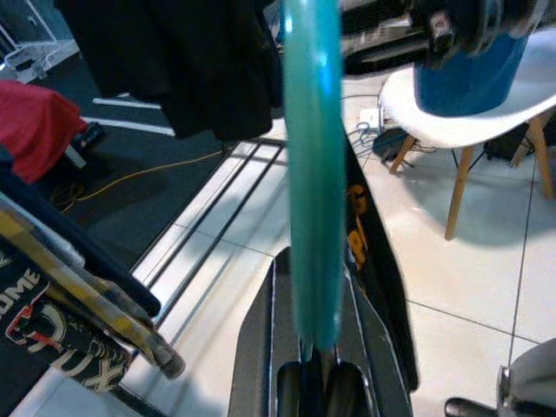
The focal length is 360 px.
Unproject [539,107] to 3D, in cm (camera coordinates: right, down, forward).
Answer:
(60.4, -23.2, 81.7)

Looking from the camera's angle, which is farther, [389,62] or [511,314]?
[511,314]

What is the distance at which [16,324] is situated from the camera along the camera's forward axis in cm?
41.4

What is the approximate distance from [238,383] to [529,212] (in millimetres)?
1216

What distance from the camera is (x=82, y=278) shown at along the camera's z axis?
459mm

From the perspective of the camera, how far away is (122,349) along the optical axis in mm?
581

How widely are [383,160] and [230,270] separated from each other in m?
0.675

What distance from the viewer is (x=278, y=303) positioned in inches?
3.10

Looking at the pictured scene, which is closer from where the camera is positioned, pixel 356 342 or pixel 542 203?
pixel 356 342

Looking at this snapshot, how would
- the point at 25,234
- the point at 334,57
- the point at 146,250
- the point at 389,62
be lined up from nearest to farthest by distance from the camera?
the point at 334,57 < the point at 389,62 < the point at 25,234 < the point at 146,250

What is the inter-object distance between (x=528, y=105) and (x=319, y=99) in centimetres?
99.4

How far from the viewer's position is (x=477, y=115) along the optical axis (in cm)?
86.6

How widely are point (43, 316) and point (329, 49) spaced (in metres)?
0.529

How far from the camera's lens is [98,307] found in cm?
48.0

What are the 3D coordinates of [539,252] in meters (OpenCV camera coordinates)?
(0.701, 0.124, 0.947)

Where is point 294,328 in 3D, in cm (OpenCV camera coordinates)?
(0.3, 2.5, 7.3)

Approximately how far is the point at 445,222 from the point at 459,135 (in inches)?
12.64

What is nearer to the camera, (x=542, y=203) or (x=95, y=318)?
(x=95, y=318)

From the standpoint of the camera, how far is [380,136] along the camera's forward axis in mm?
1324

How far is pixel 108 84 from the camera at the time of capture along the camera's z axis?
74.2cm

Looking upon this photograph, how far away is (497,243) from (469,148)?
0.290 m

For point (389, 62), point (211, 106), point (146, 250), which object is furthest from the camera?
point (146, 250)

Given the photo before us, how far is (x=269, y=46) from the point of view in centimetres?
80.3
